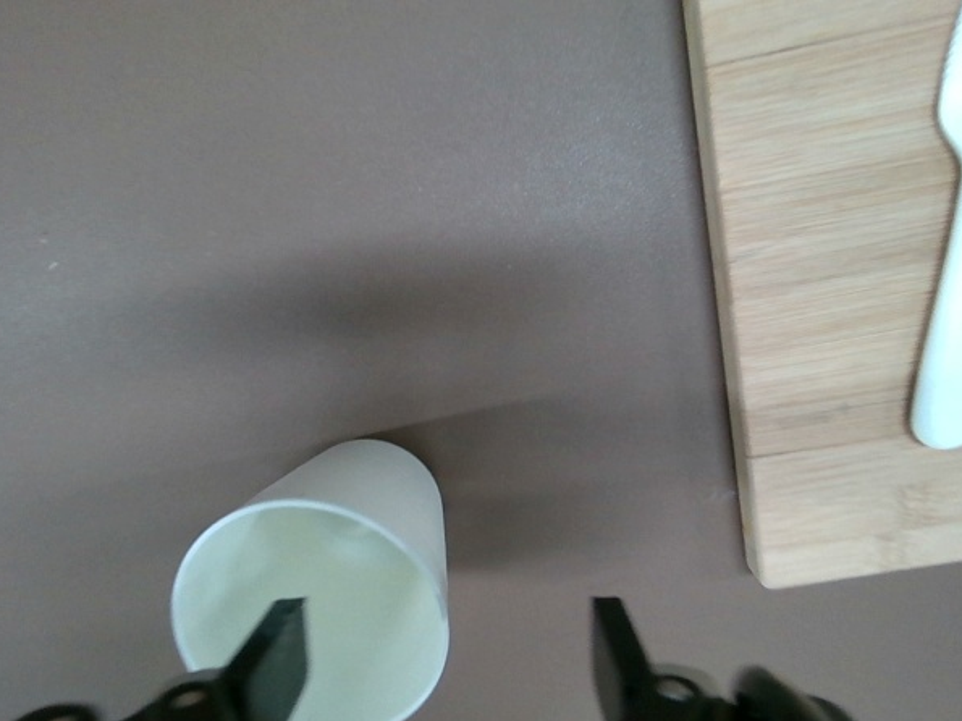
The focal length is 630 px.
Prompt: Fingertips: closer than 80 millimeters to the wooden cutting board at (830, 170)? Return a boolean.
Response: false

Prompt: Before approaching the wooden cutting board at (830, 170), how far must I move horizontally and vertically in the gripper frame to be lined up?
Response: right 122 millimeters and up 126 millimeters

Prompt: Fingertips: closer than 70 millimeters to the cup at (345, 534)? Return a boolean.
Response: false

